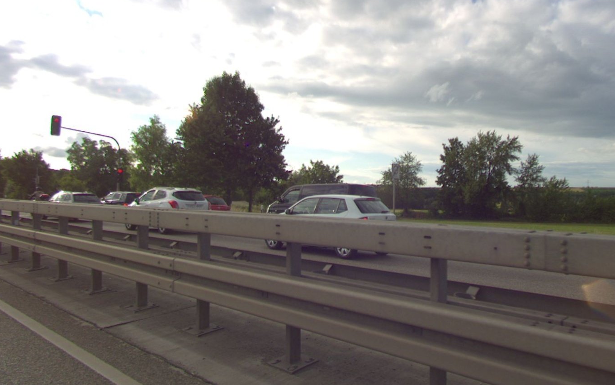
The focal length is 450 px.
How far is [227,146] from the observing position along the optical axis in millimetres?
36642

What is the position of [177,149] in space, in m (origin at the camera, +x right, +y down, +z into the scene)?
(-10.04, -3.28, 35.79)

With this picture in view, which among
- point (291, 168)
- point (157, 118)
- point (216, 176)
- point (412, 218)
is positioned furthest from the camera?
point (157, 118)

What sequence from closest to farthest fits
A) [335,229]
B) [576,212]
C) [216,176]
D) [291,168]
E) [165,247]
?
[335,229], [165,247], [216,176], [291,168], [576,212]

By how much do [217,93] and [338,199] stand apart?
30341 mm

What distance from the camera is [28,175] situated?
6243 centimetres

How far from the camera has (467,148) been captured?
7692cm

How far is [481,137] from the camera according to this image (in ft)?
240

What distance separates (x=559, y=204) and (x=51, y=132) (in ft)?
221

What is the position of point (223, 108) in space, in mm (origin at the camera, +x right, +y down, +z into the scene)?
(-7195, -7017, 38968)

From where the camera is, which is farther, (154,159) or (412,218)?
(154,159)

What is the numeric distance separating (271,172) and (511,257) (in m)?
26.4

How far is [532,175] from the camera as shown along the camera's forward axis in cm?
6996

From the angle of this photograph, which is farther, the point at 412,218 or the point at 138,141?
the point at 138,141

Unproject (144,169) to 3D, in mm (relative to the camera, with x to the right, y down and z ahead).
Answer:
(-14275, -1983, 40632)

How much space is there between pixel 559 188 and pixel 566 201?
2394 mm

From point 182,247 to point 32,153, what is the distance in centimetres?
6055

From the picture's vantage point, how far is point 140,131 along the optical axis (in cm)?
4027

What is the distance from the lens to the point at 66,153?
82.3 metres

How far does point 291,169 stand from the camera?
3939 centimetres

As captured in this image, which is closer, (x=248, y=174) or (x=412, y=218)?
(x=412, y=218)

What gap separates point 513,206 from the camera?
71.3 meters

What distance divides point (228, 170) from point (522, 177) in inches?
2094
